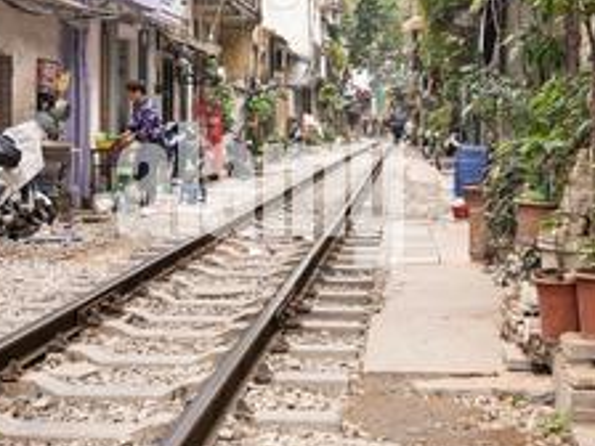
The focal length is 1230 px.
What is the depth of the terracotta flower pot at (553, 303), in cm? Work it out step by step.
Opposite edges: (547, 273), (556, 342)
Real size ≈ 37.9 cm
Size in pixels = √((556 − 547)² + (342 − 273)²) = 70 px
Distance from the camera = focal length × real size / size in pixels = 1230 × 37.9 / 70 = 666.0 cm
